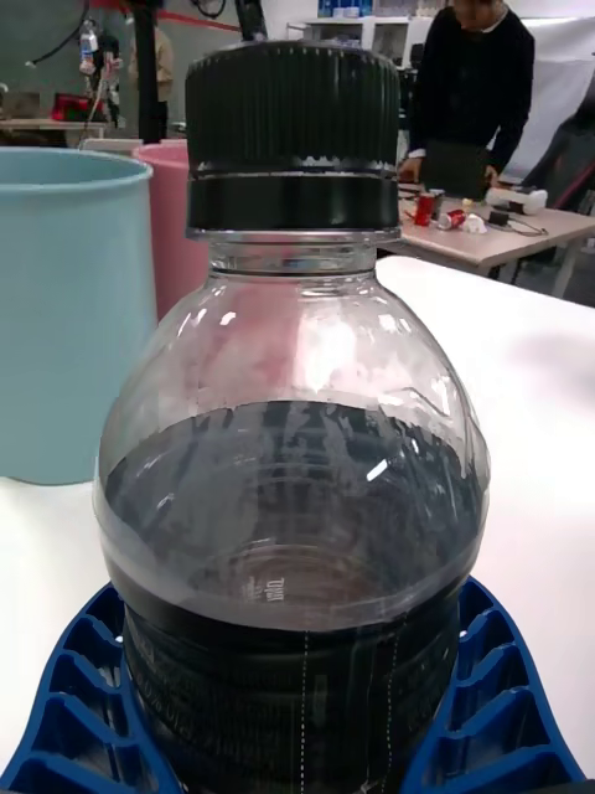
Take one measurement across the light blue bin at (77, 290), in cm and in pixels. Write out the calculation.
Actual size ≈ 26.4 cm
Edge pixels: (78, 151), (78, 480)
Apparent size = 480 - 151 = 329 px
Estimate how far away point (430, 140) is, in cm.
216.5
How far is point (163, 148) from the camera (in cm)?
46.3
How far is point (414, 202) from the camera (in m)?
2.015
